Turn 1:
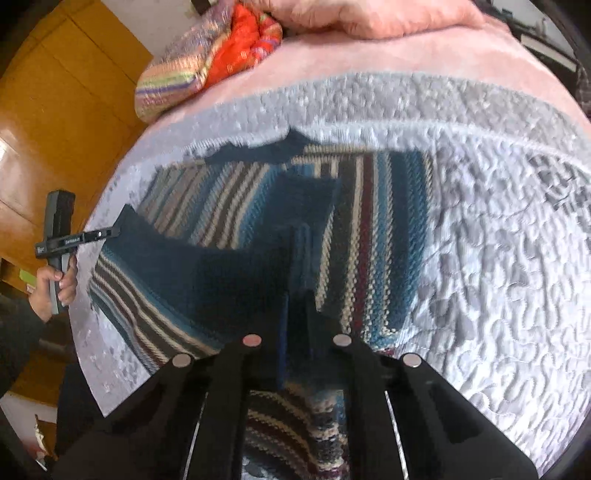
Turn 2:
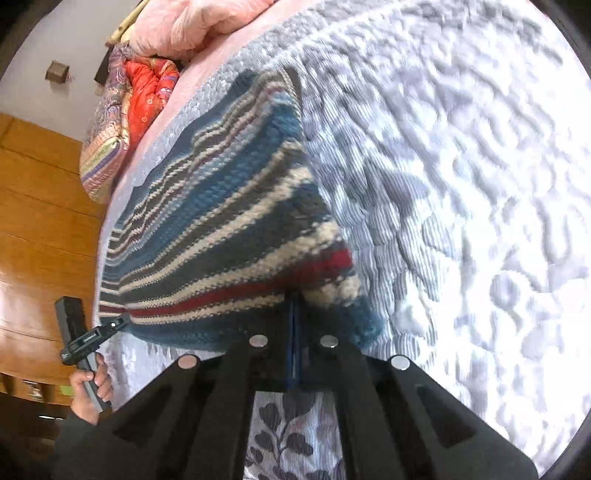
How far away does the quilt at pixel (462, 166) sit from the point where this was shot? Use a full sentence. The quilt at pixel (462, 166) sits 7.2 centimetres from the camera.
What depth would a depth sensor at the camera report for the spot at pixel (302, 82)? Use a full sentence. By my estimate, the spot at pixel (302, 82) is 14.4 centimetres from the camera.
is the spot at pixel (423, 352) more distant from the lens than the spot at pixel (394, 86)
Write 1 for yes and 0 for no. 0
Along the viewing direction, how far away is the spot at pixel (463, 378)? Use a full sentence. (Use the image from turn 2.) The camera's distance to the spot at pixel (463, 378) comes out to 5.6 centimetres.
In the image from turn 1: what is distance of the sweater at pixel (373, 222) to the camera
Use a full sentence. Looking through the camera, the sweater at pixel (373, 222) is about 17.5 centimetres away.
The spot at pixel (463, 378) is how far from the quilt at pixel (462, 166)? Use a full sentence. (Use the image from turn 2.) As the crow flies, the quilt at pixel (462, 166) to the spot at pixel (463, 378) is 8.5 centimetres.
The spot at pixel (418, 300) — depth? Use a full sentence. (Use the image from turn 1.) The estimated depth of the spot at pixel (418, 300) from the camera is 16.1 centimetres.
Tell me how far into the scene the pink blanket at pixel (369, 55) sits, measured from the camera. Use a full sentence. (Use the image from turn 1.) The depth of the pink blanket at pixel (369, 55) is 34.0 centimetres.
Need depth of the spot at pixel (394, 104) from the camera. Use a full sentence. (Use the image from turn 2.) The camera's distance to the spot at pixel (394, 104) comes out to 9.5 centimetres.
